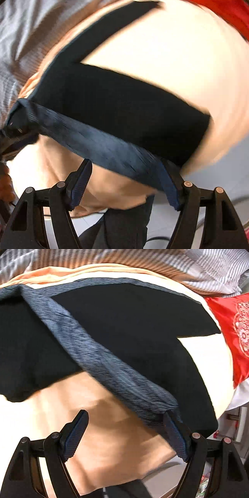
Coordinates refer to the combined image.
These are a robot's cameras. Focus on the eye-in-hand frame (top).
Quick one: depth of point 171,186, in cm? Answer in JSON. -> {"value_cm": 7.5}
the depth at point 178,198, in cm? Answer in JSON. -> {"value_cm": 6.2}
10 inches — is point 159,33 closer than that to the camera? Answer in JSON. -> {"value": true}
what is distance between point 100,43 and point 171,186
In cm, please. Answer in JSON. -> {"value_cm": 27.1}
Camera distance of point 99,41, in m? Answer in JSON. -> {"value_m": 0.210}
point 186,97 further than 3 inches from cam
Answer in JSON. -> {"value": true}
